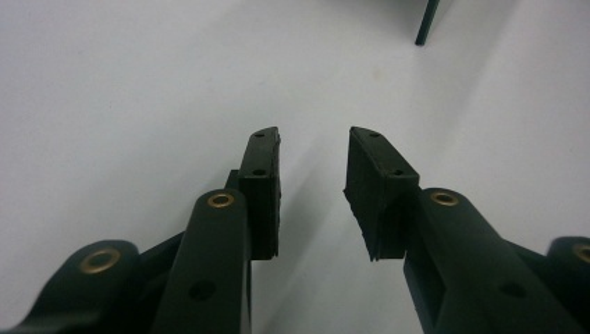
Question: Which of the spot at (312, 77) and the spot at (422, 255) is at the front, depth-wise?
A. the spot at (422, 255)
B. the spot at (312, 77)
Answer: A

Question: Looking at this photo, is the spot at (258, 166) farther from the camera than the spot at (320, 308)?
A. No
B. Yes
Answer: A

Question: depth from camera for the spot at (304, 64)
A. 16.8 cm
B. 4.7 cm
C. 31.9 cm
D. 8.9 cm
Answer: A

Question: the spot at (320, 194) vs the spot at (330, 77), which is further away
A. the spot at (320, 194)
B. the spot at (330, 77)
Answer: B

